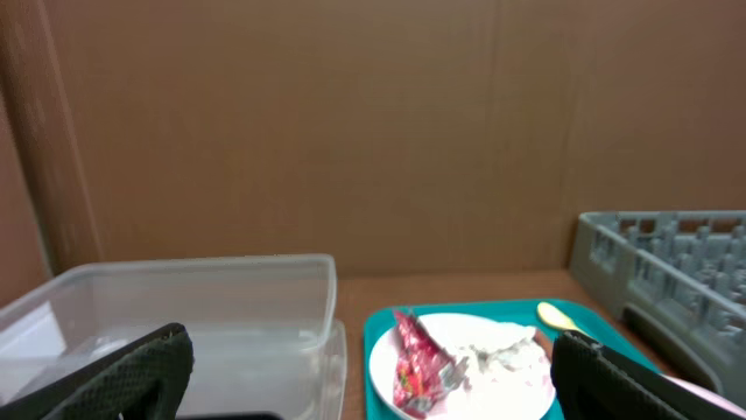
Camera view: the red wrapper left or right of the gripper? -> Right, I think.
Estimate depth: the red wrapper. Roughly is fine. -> It's about 38 centimeters away.
